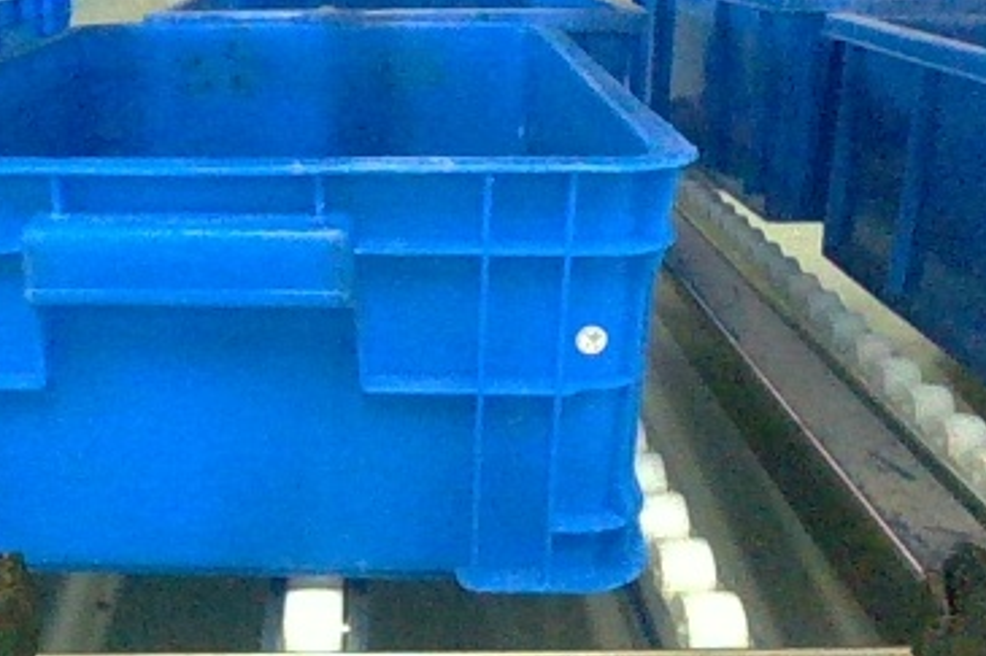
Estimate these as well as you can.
### Does the large blue crate located at (244, 295) lie closer than 19 inches to the tips of the claw? True or false?
True

